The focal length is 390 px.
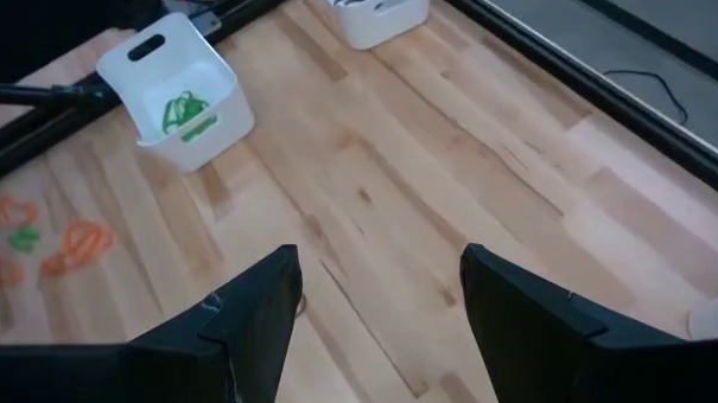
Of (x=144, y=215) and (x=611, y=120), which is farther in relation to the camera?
(x=144, y=215)

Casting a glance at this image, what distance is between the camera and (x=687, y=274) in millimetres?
361

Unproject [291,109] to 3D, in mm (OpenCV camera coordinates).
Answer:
(-92, -124, 520)

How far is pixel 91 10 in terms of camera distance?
69.4 cm

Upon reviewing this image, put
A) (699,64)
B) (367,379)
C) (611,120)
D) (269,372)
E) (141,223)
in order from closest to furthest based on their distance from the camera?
(269,372) < (367,379) < (611,120) < (141,223) < (699,64)

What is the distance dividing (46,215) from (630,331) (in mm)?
645

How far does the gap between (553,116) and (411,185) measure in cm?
18.6

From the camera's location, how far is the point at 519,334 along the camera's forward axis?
0.08 meters

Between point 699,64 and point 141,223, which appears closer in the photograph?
point 141,223

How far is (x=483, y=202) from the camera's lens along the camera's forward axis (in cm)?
42.2

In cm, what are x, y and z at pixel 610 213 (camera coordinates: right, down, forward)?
(25.5, 1.3, 39.6)

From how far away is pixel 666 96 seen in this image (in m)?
1.36

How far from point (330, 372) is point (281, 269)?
0.32 meters

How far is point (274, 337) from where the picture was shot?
0.266 ft

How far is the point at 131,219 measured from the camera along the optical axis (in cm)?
48.3

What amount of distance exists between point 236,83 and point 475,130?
287 millimetres

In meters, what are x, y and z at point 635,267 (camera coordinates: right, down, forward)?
(0.263, 0.063, 0.370)

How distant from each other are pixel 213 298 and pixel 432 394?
1.096ft

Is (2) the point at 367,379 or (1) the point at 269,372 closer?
(1) the point at 269,372

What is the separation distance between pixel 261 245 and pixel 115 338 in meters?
0.19

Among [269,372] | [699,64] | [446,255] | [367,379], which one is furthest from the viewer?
[699,64]

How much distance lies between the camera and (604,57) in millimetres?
1469

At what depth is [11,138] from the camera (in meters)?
0.56
